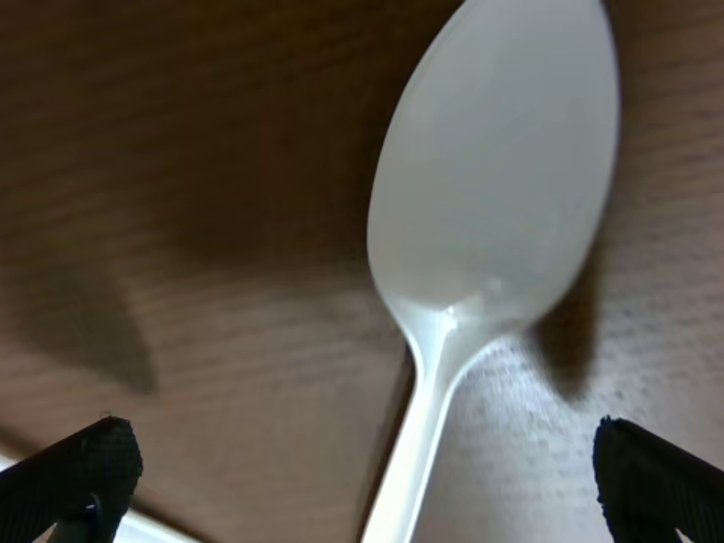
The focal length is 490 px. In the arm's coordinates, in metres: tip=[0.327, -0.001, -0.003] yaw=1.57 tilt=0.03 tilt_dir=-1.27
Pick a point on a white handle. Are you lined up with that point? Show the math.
White handle: at (401, 492)
Going straight down, the gripper lands at: (356, 410)
Offset right in the image ≈ 0.011 m
Offset up in the image ≈ -0.025 m
Image right, in the arm's axes = (cos(yaw), sin(yaw)) = (cos(1.57), sin(1.57)) = (0.001, 1.000)
Image up, in the arm's axes = (-sin(yaw), cos(yaw)) = (-1.000, 0.001)
Move = offset right × image right + offset up × image up = 0.011 × (0.001, 1.000) + (-0.025) × (-1.000, 0.001) = (0.025, 0.011) m
Goal = tip + move = (0.327, -0.001) + (0.025, 0.011) = (0.352, 0.010) m
Length of the move = √(0.025² + 0.011²) = 0.027 m
Lined up (within 0.02 m)? 0.027 ≥ 0.02, so no
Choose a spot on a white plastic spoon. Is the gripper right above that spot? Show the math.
White plastic spoon: at (492, 186)
Going straight down, the gripper lands at: (356, 410)
Offset right in the image ≈ 0.022 m
Offset up in the image ≈ 0.050 m
Image right, in the arm's axes = (cos(yaw), sin(yaw)) = (cos(1.57), sin(1.57)) = (0.001, 1.000)
Image up, in the arm's axes = (-sin(yaw), cos(yaw)) = (-1.000, 0.001)
Move = offset right × image right + offset up × image up = 0.022 × (0.001, 1.000) + 0.050 × (-1.000, 0.001) = (-0.050, 0.022) m
Goal = tip + move = (0.327, -0.001) + (-0.050, 0.022) = (0.277, 0.021) m
Length of the move = √((-0.050)² + 0.022²) = 0.055 m
Lined up (within 0.02 m)? 0.055 ≥ 0.02, so no
